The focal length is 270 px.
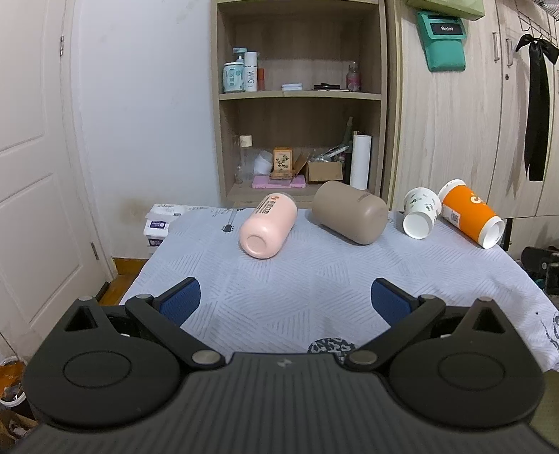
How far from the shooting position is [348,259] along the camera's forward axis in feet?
1.176

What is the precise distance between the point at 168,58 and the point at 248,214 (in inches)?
34.75

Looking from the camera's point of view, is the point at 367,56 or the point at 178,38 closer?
the point at 367,56

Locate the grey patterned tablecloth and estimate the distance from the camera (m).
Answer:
(315, 283), 0.318 m

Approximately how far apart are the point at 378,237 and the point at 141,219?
3.937ft

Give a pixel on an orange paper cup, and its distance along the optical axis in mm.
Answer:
[470,219], 374 mm

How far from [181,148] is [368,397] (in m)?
1.180

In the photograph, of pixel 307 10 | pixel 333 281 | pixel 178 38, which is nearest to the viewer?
pixel 333 281

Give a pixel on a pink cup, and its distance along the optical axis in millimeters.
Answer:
(268,225), 342 millimeters

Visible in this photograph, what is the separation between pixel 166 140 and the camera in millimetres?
1055

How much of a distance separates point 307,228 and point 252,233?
0.129 meters

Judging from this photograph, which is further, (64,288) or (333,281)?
(64,288)

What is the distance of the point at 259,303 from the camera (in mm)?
287

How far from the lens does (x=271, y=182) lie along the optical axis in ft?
2.856

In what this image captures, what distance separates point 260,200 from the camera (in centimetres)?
79.1

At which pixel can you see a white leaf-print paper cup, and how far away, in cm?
(420, 217), 38.4 cm

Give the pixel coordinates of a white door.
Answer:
(29, 176)

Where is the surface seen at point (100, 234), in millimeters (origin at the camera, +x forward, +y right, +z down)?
(1245, -993, 50)

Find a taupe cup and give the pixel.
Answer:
(349,217)

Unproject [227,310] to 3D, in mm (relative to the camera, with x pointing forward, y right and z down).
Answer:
(275, -56, 91)

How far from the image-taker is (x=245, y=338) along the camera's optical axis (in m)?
0.241

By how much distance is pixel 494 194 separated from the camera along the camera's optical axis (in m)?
0.686

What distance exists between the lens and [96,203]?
1193mm
